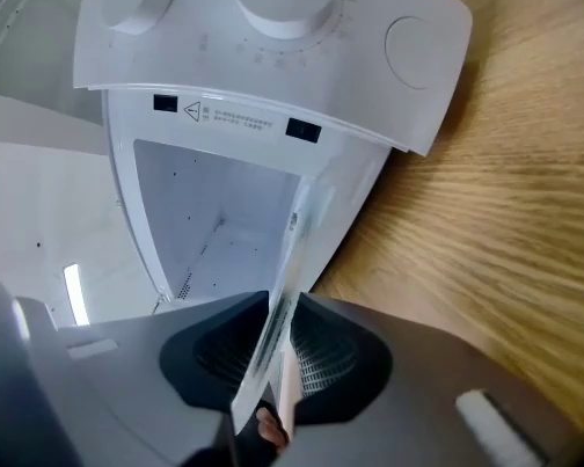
In the depth comparison of the spot at pixel column 217, row 256 and the spot at pixel column 245, row 68, the closer one is the spot at pixel column 245, row 68.
The distance between the camera and the spot at pixel column 189, row 123 comes out to 3.8 inches.
The z-distance from the camera to the spot at pixel column 341, row 180 is 4.8 inches.
Looking through the camera, the spot at pixel column 340, row 225 is about 6.0 inches away.
Of the spot at pixel column 377, row 235 and the spot at pixel column 206, row 187, nearest the camera position is the spot at pixel column 377, row 235.
